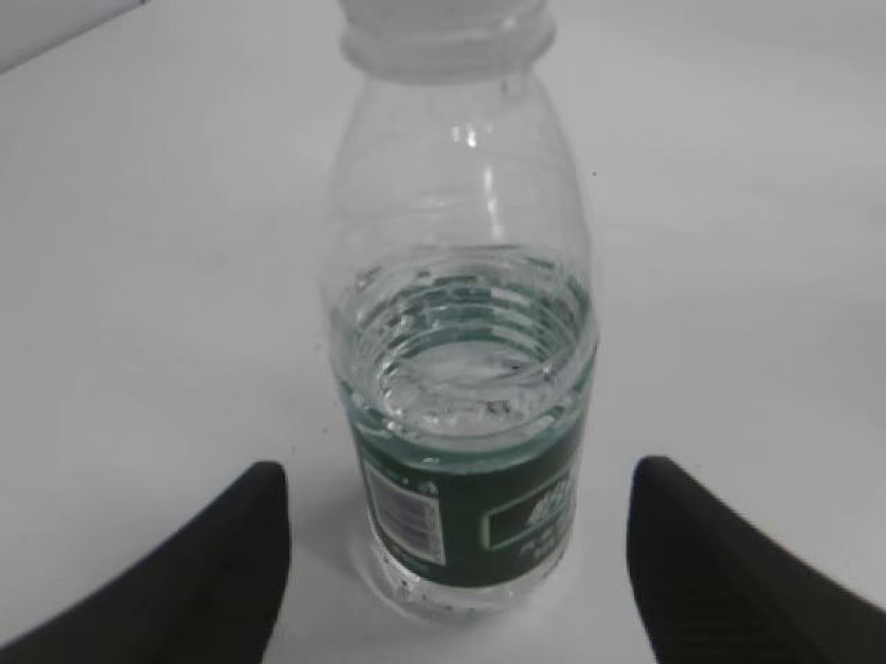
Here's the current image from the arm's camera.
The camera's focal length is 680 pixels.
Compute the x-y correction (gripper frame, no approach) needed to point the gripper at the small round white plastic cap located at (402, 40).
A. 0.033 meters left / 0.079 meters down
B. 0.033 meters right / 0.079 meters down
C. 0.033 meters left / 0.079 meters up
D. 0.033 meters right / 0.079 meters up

C. 0.033 meters left / 0.079 meters up

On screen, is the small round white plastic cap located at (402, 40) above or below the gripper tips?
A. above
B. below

A. above

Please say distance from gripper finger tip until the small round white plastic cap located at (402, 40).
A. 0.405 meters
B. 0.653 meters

A. 0.405 meters

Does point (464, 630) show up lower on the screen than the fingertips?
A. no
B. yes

B. yes

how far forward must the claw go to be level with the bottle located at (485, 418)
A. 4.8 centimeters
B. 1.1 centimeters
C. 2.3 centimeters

C. 2.3 centimeters

